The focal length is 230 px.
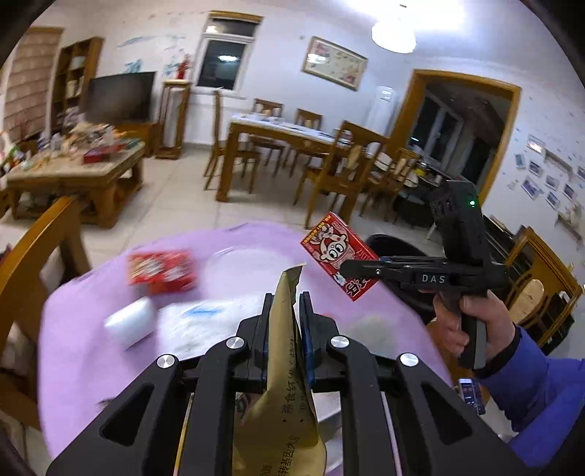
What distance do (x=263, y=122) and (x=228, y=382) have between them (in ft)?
6.094

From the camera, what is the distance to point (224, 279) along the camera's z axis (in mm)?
289

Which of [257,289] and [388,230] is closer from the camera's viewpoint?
[257,289]

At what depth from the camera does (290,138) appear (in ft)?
5.409

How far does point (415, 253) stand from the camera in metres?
0.533

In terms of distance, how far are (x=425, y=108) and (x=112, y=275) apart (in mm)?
4811

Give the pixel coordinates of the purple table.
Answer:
(84, 352)

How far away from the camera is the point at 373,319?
29.5cm

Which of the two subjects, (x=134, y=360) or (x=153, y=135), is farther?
(x=153, y=135)

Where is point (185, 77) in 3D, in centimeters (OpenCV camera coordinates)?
(-131.6, -216.7, 210.8)

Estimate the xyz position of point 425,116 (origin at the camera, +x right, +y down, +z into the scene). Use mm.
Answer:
(2651, -2451, 3208)

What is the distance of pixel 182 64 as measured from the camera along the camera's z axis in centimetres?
191.5

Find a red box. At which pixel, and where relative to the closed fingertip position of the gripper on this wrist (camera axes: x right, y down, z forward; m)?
[161,271], offset (-0.142, -0.005, 0.095)

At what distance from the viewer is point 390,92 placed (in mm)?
2549

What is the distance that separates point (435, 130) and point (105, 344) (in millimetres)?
5127

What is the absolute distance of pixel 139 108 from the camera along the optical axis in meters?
2.087

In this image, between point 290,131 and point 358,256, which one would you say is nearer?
point 358,256

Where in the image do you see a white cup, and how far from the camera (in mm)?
(132, 324), 176 mm

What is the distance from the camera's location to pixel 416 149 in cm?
347.0

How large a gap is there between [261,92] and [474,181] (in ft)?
15.653

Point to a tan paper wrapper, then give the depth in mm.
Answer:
(283, 366), 76 mm
